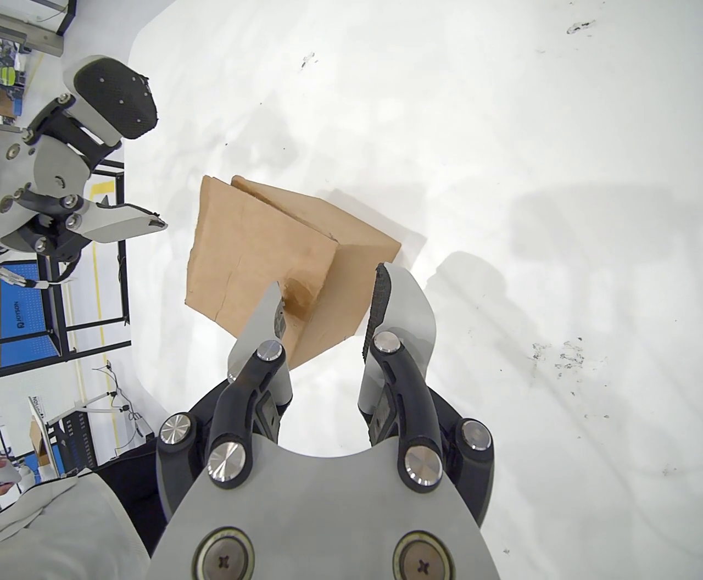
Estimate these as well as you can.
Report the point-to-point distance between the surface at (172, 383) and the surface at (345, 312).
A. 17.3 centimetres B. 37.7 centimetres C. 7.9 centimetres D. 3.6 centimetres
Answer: B
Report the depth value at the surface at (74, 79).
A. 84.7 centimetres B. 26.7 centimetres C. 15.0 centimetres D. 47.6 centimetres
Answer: C
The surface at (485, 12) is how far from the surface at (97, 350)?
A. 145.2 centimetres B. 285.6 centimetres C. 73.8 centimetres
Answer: A
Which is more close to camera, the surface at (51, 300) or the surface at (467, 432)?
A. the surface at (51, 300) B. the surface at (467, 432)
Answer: B
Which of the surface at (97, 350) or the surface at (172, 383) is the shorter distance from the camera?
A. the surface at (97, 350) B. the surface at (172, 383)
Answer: B
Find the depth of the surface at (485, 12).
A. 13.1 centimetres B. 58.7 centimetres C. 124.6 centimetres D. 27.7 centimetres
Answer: A
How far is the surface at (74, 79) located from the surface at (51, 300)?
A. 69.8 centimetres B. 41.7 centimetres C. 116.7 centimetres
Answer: C
